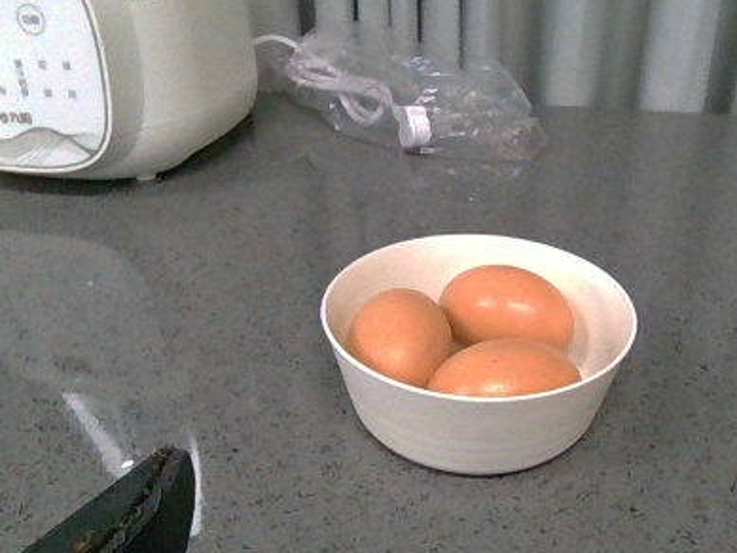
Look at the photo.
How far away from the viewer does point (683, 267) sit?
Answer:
Around 40.3cm.
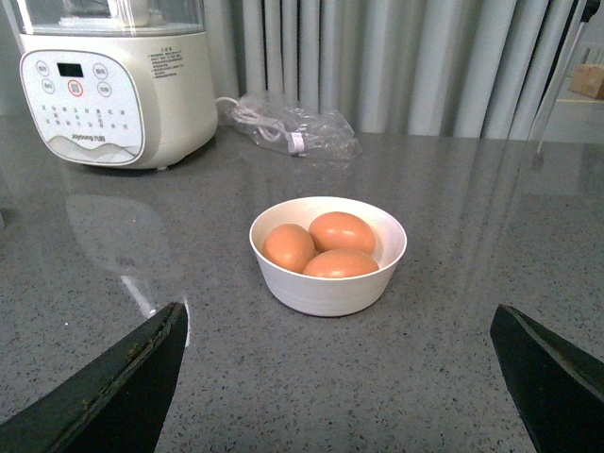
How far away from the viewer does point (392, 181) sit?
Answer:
Around 48.9cm.
